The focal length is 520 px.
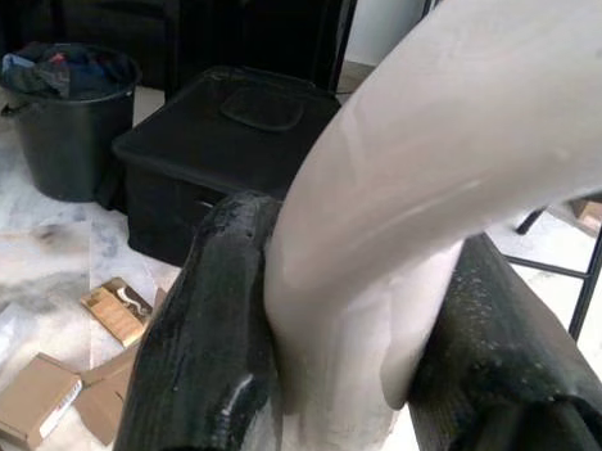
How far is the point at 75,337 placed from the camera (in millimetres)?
855

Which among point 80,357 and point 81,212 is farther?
point 81,212

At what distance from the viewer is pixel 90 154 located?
1.011 m

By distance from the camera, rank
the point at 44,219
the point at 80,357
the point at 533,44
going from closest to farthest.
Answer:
the point at 533,44 < the point at 80,357 < the point at 44,219

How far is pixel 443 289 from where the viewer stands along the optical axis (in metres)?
0.067

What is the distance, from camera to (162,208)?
919 mm

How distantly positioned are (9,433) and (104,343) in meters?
0.201

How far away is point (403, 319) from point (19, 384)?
0.832 meters

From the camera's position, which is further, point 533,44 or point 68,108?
point 68,108

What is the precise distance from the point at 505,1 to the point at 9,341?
91.8 cm

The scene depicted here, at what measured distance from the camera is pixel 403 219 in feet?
0.245

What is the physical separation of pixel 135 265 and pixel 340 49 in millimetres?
688

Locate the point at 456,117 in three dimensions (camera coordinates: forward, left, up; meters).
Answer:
(0.070, -0.021, 0.015)

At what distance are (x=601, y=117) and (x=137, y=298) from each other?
36.47 inches

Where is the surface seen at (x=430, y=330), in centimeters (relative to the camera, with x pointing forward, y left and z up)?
(6.8, -1.7, -1.4)

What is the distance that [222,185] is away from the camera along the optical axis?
0.856m

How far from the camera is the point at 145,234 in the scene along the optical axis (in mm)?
975

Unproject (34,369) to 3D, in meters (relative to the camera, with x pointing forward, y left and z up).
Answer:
(0.762, 0.407, -0.219)

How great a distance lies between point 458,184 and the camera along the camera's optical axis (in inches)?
2.82

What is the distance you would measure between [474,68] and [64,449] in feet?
2.727

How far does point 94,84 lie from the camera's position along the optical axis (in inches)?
38.93

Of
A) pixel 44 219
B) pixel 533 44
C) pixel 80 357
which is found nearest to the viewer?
pixel 533 44

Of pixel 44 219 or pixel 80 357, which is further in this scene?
pixel 44 219
